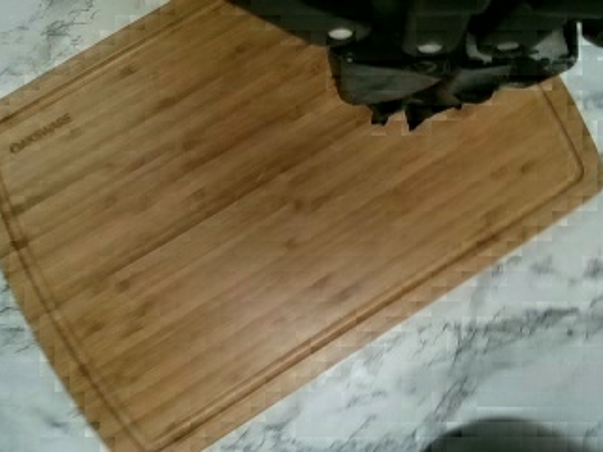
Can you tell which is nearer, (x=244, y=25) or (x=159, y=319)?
(x=159, y=319)

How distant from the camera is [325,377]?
0.419 meters

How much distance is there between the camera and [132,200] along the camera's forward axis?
1.386ft

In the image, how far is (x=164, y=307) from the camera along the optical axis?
41.2 cm

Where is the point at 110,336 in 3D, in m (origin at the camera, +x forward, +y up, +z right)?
(0.410, -0.078, -0.135)

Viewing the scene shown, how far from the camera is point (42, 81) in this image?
1.450 feet

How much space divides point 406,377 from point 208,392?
141 mm

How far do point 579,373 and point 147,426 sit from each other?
310 millimetres

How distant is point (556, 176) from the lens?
429 millimetres

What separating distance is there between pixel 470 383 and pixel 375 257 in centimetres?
11.4

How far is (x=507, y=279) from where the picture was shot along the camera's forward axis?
0.432 meters

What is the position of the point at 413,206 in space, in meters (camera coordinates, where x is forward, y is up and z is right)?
(0.423, 0.014, 0.082)

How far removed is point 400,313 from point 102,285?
0.213 metres

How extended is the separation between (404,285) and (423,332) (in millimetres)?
39

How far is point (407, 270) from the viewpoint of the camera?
41.8cm

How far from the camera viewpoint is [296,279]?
0.414 m

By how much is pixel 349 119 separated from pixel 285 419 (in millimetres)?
223

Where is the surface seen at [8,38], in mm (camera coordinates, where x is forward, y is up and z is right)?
(459, 149, -232)

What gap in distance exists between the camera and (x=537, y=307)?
431 millimetres
